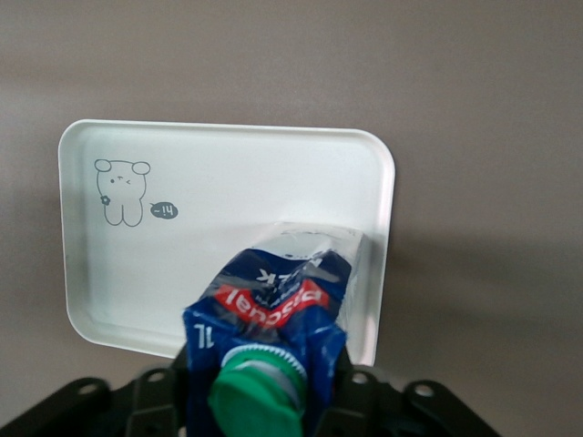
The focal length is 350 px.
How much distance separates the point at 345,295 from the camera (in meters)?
0.143

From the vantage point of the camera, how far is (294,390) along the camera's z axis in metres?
0.105

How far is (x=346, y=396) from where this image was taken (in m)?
0.105

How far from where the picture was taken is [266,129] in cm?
29.8

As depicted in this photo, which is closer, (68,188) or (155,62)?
(155,62)

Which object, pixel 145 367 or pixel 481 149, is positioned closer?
pixel 481 149

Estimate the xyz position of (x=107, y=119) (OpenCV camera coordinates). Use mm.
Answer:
(-176, -94, 330)

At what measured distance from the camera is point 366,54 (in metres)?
0.275

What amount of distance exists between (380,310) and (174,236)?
0.648ft

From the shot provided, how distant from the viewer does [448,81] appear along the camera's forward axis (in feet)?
0.872

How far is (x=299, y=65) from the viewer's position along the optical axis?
0.287 m

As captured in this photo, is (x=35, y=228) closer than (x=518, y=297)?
No

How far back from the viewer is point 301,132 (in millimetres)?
292

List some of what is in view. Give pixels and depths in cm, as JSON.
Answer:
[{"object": "milk", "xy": [273, 319], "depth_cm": 12.0}, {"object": "tray", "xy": [229, 182], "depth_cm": 31.1}]

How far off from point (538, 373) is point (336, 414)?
10.84 inches

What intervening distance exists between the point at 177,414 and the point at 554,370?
12.17 inches

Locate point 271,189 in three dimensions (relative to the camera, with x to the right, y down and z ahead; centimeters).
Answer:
(-2.0, -2.6, 30.4)
